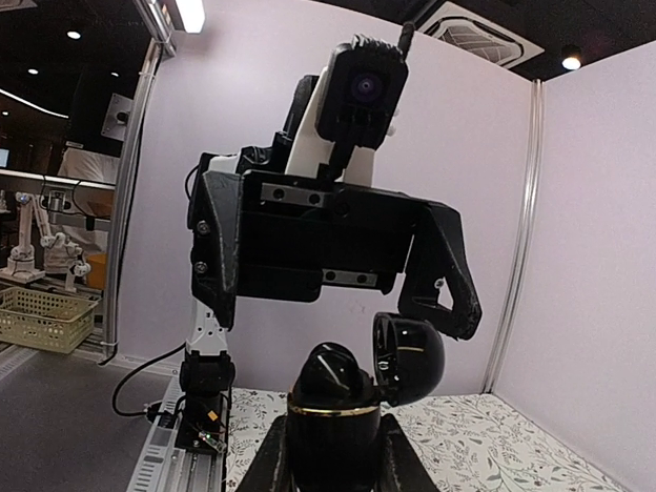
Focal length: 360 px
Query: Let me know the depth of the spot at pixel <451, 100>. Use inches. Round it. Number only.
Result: 33
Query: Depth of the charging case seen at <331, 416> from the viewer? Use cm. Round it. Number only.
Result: 7
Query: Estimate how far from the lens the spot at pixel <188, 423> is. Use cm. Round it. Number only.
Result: 53
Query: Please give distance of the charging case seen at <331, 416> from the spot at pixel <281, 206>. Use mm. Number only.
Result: 141
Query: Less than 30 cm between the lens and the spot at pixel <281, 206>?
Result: Yep
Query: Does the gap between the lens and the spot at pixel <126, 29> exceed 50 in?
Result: Yep
